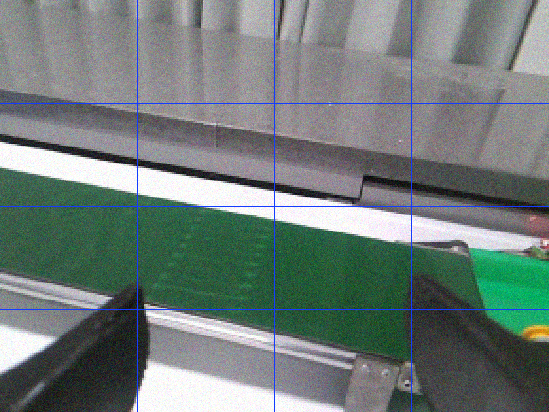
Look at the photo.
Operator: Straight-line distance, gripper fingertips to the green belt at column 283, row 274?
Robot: Around 10.7 inches
